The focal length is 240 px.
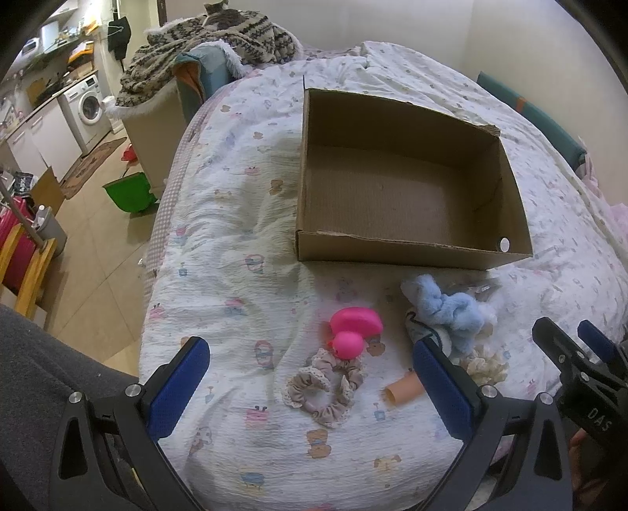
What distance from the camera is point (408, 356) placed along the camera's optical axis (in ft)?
0.720

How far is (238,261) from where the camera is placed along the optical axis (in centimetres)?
25.6

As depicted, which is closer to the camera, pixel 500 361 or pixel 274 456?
pixel 274 456

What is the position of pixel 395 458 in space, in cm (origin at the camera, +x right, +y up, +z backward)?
(7.2, -16.1, -14.8)

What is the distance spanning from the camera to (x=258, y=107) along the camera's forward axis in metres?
0.421

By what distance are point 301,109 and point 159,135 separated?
50.5 cm

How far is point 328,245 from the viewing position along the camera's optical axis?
8.36 inches

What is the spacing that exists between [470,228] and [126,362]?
2.758ft

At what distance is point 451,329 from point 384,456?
12.8 centimetres

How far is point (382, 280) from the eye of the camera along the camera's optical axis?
0.867 feet

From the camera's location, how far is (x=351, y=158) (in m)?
0.320

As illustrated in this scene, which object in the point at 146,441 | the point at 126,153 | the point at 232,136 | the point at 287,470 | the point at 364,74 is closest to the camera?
the point at 146,441

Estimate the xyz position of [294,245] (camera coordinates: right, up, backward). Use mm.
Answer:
(-19, 26, -280)

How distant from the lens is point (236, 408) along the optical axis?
0.593ft

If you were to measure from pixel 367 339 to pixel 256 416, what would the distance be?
13.0 cm

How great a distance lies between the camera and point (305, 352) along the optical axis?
21.5 cm

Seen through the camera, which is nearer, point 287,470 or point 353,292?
point 287,470

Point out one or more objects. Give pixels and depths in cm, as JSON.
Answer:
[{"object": "orange tube", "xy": [404, 391], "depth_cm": 18.7}, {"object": "beige scrunchie", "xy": [326, 387], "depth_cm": 18.2}, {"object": "pink rubber duck", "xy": [353, 328], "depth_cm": 20.6}, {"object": "green tub", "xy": [130, 192], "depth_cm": 82.9}, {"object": "cream scrunchie", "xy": [485, 364], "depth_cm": 17.6}, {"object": "empty cardboard box", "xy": [408, 251], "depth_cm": 21.4}]
